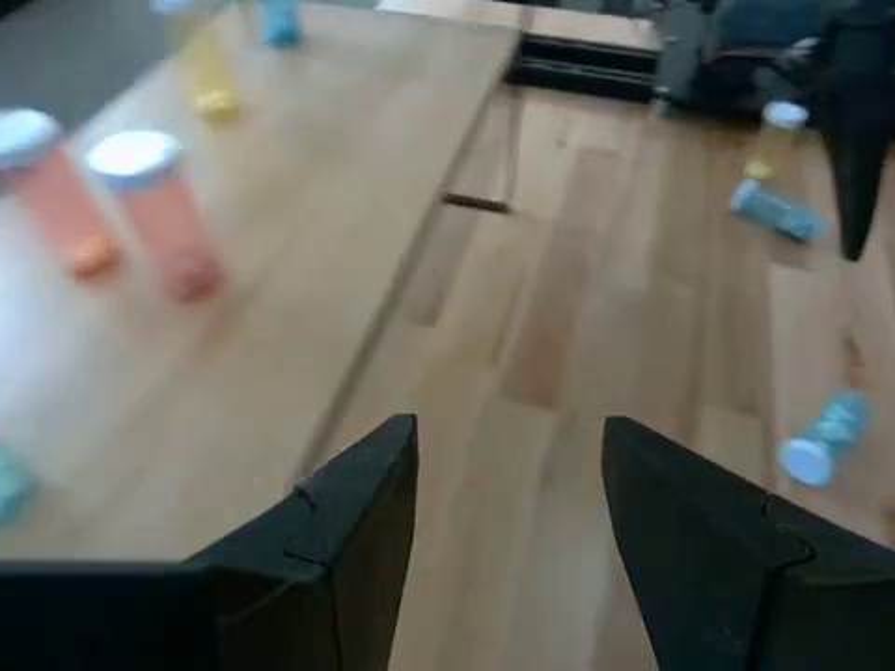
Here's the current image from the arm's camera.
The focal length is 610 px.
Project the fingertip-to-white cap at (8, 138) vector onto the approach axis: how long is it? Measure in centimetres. 11.8
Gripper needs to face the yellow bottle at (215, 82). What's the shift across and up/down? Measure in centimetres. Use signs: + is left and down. [+14.1, -7.5]
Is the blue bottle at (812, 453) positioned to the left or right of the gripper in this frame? right
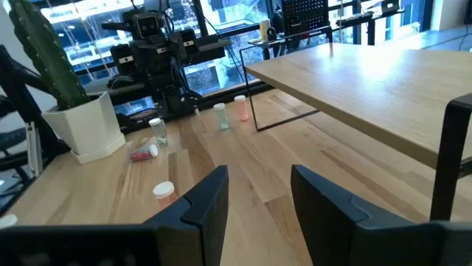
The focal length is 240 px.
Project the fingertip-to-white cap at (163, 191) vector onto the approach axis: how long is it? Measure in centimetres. 16.3
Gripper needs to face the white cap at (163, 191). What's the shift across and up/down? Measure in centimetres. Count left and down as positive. [+11.0, +12.0]
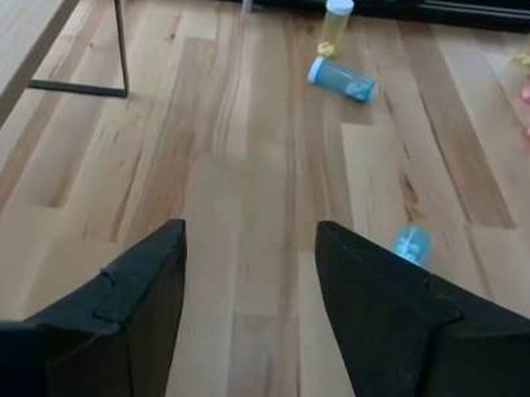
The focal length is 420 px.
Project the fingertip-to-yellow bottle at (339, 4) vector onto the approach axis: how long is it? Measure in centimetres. 35.8
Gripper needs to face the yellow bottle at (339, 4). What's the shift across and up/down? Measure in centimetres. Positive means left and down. [-10.9, -6.8]
